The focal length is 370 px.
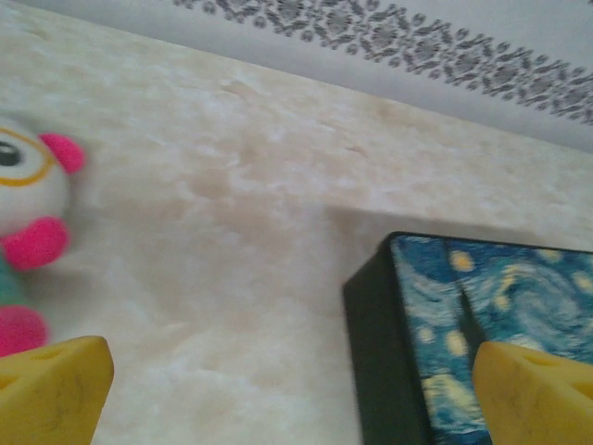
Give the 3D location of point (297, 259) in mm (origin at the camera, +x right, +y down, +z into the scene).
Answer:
(7, 30, 325)

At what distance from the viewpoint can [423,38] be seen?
446 mm

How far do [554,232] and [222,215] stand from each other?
15.90 inches

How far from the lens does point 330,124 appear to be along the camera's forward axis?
435 millimetres

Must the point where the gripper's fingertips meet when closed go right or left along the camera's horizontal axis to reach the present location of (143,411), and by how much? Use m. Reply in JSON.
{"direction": "left", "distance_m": 0.096}

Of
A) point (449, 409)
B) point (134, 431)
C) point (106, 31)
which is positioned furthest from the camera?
point (106, 31)

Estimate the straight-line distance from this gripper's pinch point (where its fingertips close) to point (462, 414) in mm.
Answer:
160

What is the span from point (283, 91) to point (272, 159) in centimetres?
11.6

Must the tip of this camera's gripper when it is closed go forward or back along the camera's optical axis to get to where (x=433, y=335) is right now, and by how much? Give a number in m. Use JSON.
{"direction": "forward", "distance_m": 0.129}

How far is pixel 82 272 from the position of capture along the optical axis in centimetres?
26.8

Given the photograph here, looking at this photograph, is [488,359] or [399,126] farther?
[399,126]

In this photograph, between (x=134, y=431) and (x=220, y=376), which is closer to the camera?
(x=134, y=431)

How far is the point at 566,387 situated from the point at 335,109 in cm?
42.1

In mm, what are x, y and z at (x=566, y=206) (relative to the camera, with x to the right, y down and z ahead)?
(368, -26, 480)

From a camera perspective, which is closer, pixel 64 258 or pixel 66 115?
pixel 64 258

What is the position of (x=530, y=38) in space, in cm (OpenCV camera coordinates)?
(29.5, -23.0, 44.3)

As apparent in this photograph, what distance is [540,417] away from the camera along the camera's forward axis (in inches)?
2.79

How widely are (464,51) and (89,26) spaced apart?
0.453 metres

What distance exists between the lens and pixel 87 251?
277 mm

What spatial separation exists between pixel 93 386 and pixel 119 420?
17.4 centimetres

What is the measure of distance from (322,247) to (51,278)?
0.218 metres

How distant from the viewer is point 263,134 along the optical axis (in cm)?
39.4

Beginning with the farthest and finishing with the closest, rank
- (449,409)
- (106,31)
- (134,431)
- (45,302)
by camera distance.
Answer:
(106,31)
(45,302)
(134,431)
(449,409)

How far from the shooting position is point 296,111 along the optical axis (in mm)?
430

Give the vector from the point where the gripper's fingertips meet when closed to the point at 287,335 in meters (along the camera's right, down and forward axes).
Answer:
(-0.003, 0.052, 0.192)

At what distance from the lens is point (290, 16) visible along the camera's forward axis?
426 millimetres

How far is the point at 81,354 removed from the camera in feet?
0.267
